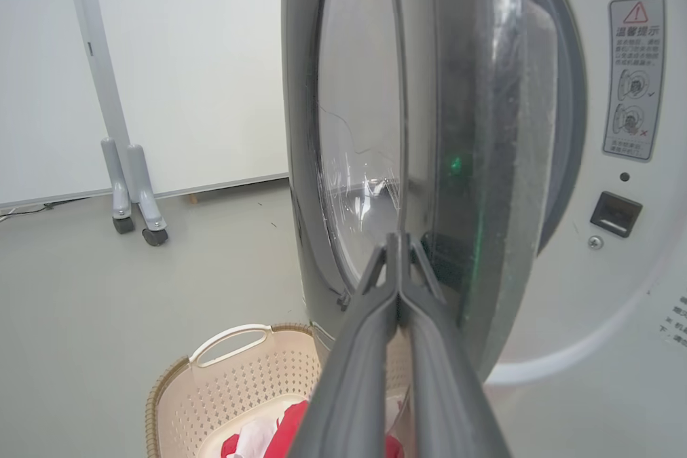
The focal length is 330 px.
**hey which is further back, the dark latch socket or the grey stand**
the grey stand

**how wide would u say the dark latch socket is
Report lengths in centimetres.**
1.8 centimetres

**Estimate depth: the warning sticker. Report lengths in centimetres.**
13.2 centimetres

